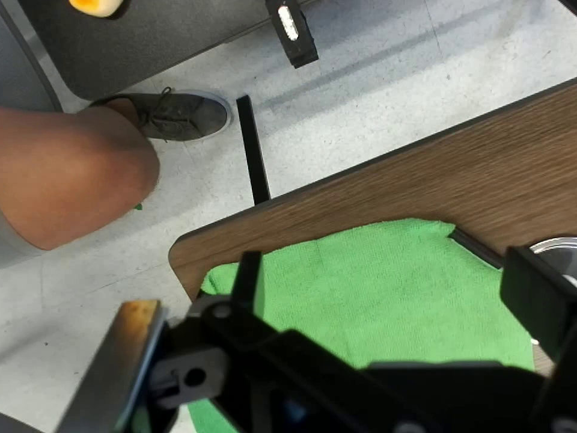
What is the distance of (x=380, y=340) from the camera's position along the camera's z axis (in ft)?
1.228

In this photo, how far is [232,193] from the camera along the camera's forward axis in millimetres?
1085

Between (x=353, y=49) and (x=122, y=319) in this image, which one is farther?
(x=353, y=49)

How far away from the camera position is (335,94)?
38.82 inches

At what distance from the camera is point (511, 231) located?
335mm

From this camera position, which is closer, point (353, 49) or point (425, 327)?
point (425, 327)

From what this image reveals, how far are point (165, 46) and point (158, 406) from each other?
0.915 feet

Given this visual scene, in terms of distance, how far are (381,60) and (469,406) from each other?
37.96 inches

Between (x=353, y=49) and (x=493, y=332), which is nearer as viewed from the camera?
(x=493, y=332)

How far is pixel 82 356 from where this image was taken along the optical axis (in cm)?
128.6

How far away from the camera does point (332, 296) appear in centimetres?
36.6

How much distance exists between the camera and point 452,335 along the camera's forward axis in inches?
14.42

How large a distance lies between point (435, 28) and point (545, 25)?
0.751ft

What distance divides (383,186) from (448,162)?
0.050 m

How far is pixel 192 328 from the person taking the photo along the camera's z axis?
0.115m

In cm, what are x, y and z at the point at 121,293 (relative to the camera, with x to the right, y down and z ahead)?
(-44.5, 20.7, 120.5)

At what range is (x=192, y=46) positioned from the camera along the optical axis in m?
0.321

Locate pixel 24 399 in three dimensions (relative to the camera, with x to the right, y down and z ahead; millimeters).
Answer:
(-779, 543, 1348)

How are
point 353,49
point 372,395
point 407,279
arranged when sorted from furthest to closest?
point 353,49 > point 407,279 > point 372,395

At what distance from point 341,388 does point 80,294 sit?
1280mm

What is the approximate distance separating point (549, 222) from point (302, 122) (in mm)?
737

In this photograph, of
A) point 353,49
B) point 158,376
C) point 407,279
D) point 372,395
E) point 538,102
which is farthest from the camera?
point 353,49

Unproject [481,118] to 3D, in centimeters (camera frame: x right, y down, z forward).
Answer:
(14.0, -7.1, 31.4)
